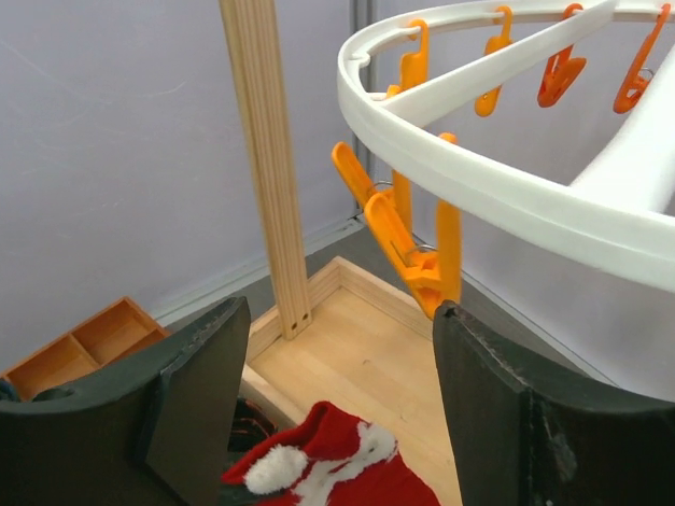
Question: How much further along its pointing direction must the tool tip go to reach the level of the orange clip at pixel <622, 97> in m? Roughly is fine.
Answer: 0.24

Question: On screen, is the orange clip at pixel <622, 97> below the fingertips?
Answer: no

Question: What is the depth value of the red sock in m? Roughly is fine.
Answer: 0.20

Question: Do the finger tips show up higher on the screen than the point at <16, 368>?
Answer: yes

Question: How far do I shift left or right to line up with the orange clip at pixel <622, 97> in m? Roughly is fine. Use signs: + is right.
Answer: 0.22

